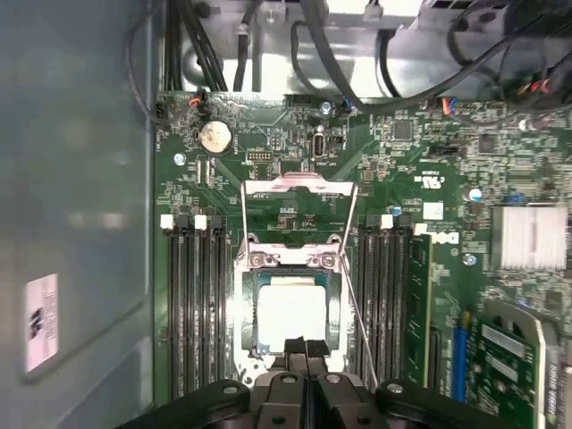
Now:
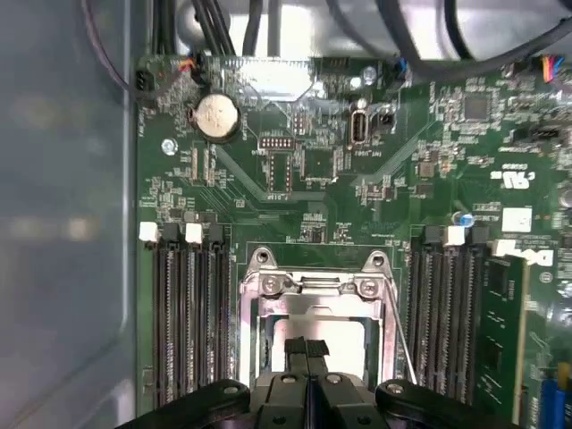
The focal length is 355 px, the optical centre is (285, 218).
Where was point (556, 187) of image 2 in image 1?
[459, 187]
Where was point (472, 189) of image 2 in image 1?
[401, 189]
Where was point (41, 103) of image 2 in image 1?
[106, 132]
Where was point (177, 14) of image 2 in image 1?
[182, 59]
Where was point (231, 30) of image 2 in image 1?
[224, 72]
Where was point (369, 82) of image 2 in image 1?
[326, 112]
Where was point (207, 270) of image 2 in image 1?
[209, 250]
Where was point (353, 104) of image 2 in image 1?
[314, 128]
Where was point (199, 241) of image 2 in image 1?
[204, 228]
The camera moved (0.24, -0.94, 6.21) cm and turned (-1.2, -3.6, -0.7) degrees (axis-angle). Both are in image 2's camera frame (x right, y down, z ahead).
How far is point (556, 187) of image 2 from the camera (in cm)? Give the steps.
Same point in image 1: (459, 187)
Lens distortion: small
Corrected for the turn = (459, 187) rotated by (1.2, 3.6, 0.7) degrees = (488, 181)
Parallax in x = 488 - 556 = -68 px
Pixels from centre = 488 - 285 = 203 px
Depth = (focal length * move right - pixels from centre * move ahead) / parallax = (355 * 0.24 - 203 * 6.21) / (-68) = (85.2 - 1260.63) / (-68) = -1175.43 / (-68) = 17.3 cm
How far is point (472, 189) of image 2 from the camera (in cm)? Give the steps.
Same point in image 1: (401, 189)
Lens distortion: small
Corrected for the turn = (401, 189) rotated by (1.2, 3.6, 0.7) degrees = (427, 182)
Parallax in x = 427 - 472 = -45 px
Pixels from centre = 427 - 285 = 142 px
Depth = (focal length * move right - pixels from centre * move ahead) / parallax = (355 * 0.24 - 142 * 6.21) / (-45) = (85.2 - 881.82) / (-45) = -796.62 / (-45) = 17.7 cm
